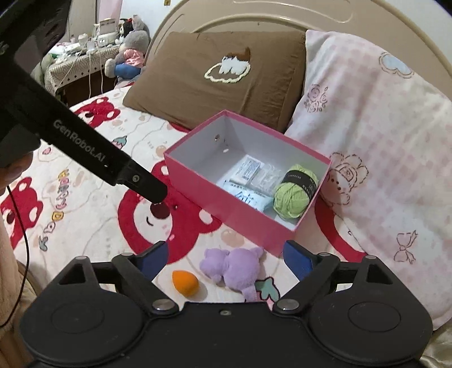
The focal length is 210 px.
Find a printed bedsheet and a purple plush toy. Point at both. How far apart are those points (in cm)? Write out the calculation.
Printed bedsheet: pixel (73, 215), depth ≈ 39.6 cm
Purple plush toy: pixel (239, 266), depth ≈ 34.0 cm
Offset in the image plane ≈ 38.7 cm
Depth offset = 39.6 - 34.0 = 5.6 cm
Total distance = √(offset in the image plane² + depth offset²) = √(38.7² + 5.6²) = 39.1 cm
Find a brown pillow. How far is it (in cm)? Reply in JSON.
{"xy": [182, 87], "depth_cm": 58.0}
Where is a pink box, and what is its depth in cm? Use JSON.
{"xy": [204, 158], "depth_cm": 53.4}
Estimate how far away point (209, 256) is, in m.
0.36
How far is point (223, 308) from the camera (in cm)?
5.6
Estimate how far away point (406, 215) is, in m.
0.30
